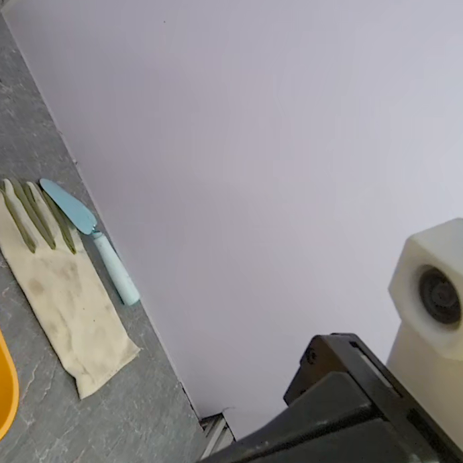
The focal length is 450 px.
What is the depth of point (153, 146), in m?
0.660
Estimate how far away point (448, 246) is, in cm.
13.1
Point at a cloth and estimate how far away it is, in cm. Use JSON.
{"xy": [56, 273], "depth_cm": 54.1}
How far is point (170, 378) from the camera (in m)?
0.688
